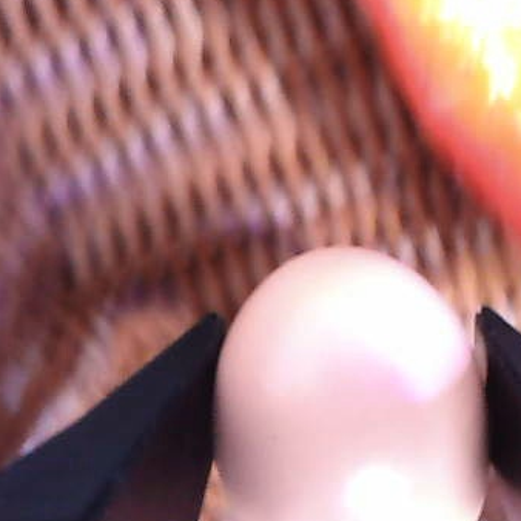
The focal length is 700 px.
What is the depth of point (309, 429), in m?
0.089
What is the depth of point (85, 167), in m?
0.129
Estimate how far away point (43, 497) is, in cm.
7.1
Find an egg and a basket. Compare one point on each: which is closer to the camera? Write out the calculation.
Egg: pixel (349, 399), depth ≈ 9.0 cm
Basket: pixel (122, 99), depth ≈ 12.7 cm
Compare the depths: 9.0 < 12.7
Answer: egg
